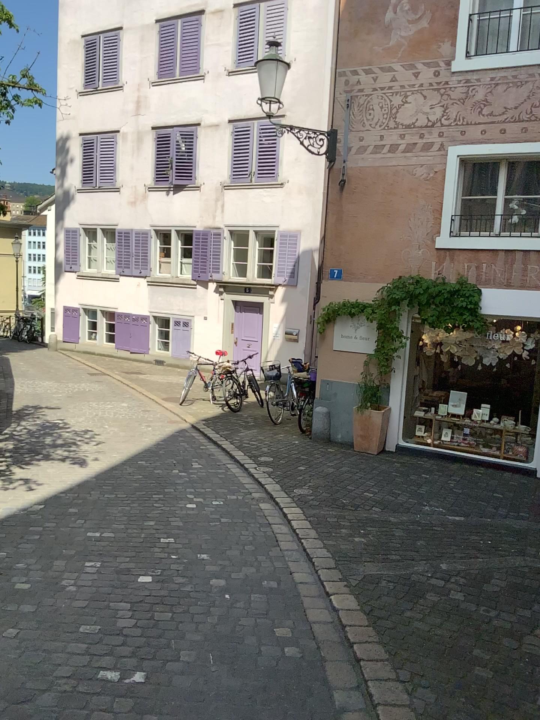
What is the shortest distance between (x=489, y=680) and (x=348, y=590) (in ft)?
3.46

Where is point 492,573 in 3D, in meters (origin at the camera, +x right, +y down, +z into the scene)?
(1.47, 1.44, 3.98)

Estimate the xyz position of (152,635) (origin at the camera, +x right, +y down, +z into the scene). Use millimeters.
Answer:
(-590, 1373, 2953)

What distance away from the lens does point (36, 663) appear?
2.62 metres

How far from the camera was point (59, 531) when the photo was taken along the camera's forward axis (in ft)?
14.3

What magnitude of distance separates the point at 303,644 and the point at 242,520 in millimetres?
2009

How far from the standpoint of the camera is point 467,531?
4840mm

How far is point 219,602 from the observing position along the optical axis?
342 centimetres

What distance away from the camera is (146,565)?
3.86 meters

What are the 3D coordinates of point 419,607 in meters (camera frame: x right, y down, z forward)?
(0.86, 1.45, 3.47)

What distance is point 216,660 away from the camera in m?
2.78

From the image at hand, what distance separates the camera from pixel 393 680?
2693 mm

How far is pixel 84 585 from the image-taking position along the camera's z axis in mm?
3480

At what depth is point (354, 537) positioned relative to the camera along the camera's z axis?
4.67 meters
